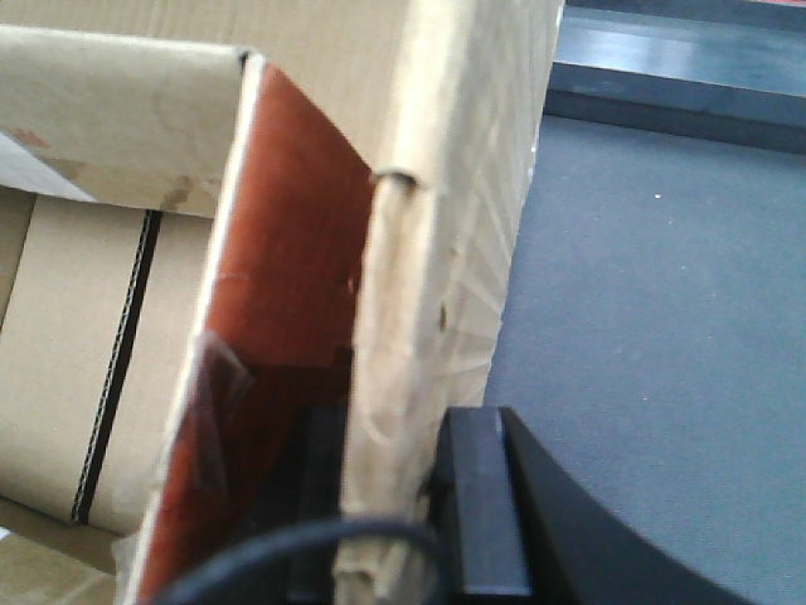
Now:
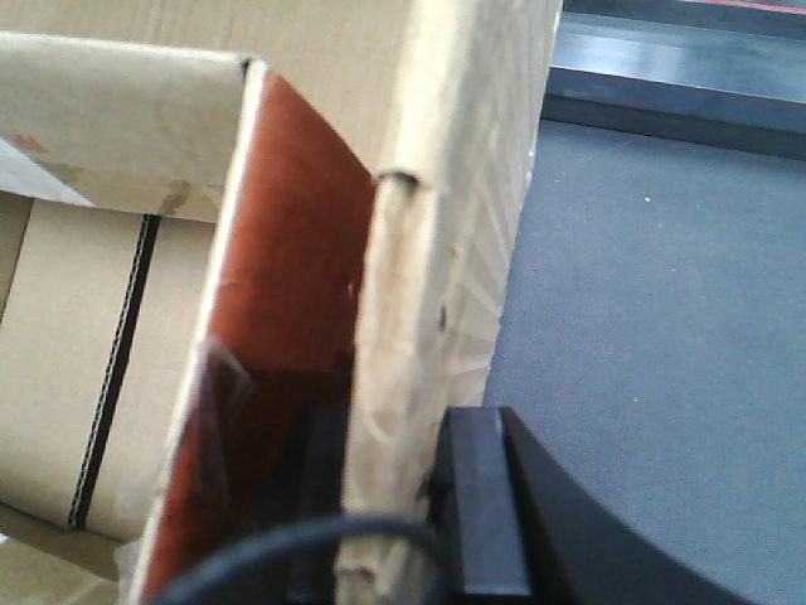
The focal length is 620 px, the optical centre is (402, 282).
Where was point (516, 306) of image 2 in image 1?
[524, 304]
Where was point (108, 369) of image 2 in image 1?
[111, 365]
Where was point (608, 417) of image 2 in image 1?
[617, 416]
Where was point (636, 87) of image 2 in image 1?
[646, 83]
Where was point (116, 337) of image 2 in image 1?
[118, 332]
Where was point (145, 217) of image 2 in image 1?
[147, 212]
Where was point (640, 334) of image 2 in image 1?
[649, 332]
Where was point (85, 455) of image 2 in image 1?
[87, 450]
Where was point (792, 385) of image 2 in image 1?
[804, 384]
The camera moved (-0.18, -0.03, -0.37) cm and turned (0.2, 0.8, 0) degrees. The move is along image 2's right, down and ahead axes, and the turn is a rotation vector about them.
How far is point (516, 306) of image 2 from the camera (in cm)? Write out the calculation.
In image 1: (524, 304)
Lens distortion: small
Without the rotation = (524, 304) rotated by (-0.2, -0.8, 0) degrees = (515, 306)
Shift in x = 515 - 516 = -1 px, too small to triangulate
Estimated depth ~ 65.9 cm
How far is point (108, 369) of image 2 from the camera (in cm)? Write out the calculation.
In image 1: (111, 365)
Lens distortion: small
Without the rotation = (111, 365) rotated by (-0.2, -0.8, 0) degrees = (100, 368)
Shift in x = 100 - 108 = -8 px, too small to triangulate
Estimated depth ~ 28.5 cm
